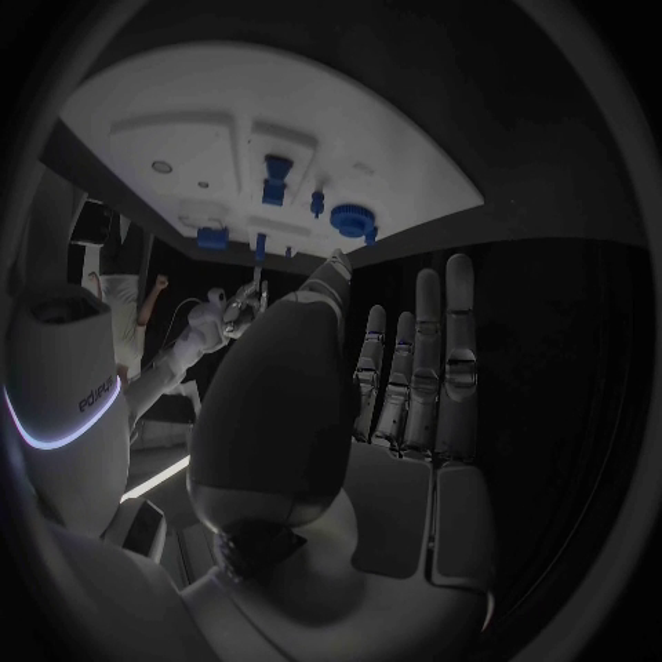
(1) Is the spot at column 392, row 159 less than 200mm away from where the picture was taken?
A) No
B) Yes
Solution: B
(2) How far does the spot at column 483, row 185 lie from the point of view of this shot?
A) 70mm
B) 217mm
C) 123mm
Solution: C
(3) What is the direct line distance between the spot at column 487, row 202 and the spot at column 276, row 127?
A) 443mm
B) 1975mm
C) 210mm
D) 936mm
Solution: C
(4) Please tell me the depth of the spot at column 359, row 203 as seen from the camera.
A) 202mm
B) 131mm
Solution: A
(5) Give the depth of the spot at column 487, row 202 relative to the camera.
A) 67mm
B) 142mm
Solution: B
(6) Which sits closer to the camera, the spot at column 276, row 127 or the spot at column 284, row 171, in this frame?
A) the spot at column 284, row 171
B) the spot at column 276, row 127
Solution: B
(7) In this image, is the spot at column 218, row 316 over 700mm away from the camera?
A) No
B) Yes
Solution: A
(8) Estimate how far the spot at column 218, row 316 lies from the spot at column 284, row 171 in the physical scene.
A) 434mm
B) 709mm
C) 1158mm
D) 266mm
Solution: A
